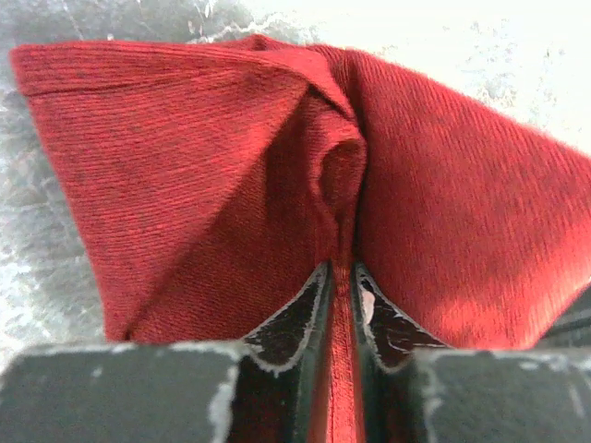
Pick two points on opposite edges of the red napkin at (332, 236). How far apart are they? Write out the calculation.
Real span ≈ 12.7 cm
Edge pixels: (26, 98), (542, 332)
Apparent span = sqrt((542 - 26)^2 + (332 - 98)^2) = 567 px
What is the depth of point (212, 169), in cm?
11.0
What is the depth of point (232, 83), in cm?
10.7
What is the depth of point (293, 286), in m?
0.135
